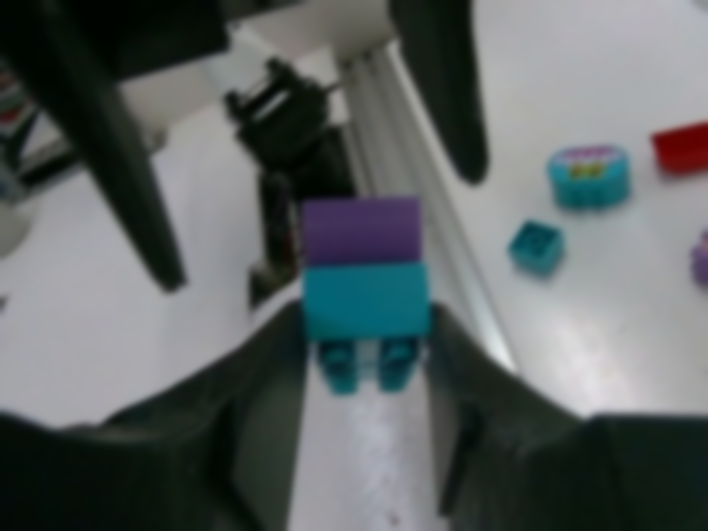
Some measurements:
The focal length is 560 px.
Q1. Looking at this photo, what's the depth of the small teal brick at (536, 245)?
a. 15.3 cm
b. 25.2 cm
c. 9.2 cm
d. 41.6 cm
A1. d

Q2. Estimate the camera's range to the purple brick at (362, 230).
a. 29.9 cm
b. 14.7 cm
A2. b

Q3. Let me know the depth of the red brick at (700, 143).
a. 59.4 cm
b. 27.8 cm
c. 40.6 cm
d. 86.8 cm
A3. c

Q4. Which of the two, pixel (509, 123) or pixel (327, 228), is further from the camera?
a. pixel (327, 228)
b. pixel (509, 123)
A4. b

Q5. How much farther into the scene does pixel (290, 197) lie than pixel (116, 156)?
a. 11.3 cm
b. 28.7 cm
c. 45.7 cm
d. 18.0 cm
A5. c

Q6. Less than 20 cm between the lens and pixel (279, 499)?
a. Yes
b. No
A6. a

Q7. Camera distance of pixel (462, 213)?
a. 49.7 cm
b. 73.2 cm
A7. a

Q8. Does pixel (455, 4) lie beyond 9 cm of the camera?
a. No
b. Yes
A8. b

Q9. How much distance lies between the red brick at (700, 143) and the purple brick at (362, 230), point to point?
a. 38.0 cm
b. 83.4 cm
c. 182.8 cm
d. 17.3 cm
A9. a

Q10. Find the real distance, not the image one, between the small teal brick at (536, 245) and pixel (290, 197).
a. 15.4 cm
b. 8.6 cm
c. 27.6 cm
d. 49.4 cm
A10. c

